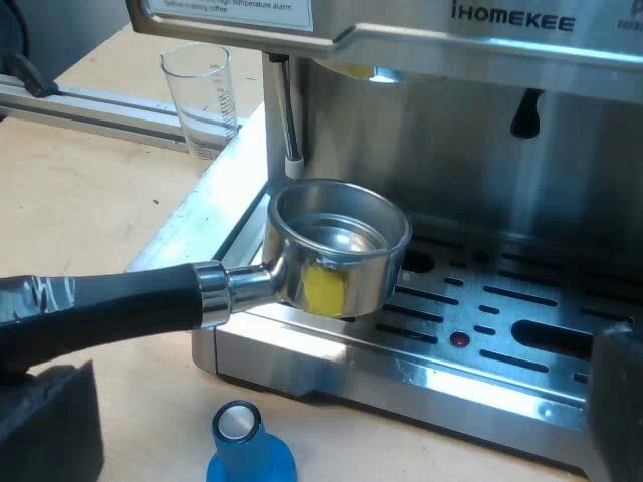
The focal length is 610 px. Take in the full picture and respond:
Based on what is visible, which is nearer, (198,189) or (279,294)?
(279,294)

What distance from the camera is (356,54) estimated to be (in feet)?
0.745

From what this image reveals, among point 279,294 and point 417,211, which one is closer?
point 279,294

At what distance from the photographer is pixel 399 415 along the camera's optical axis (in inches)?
14.92

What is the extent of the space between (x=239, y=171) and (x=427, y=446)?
0.244m

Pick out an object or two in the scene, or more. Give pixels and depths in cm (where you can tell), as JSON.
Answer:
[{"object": "blue tamper", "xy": [251, 447], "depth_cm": 30.3}, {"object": "espresso machine", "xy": [482, 131], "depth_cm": 36.2}, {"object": "portafilter", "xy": [337, 246]}, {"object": "measuring glass", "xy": [201, 90]}]

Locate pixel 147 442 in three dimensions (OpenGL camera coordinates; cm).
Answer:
(-11.1, -11.5, -37.3)

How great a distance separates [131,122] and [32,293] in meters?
0.401

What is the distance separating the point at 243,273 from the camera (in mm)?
246

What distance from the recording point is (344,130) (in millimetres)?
394

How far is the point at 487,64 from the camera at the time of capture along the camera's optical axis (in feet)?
0.696

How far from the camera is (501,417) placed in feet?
1.067

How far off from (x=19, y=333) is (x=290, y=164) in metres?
0.241

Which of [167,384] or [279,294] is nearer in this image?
[279,294]

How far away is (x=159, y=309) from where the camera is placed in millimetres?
225

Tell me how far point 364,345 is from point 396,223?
0.108m

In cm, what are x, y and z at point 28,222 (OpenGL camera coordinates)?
(-25.2, 2.5, -51.8)

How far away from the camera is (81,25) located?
1.405 meters
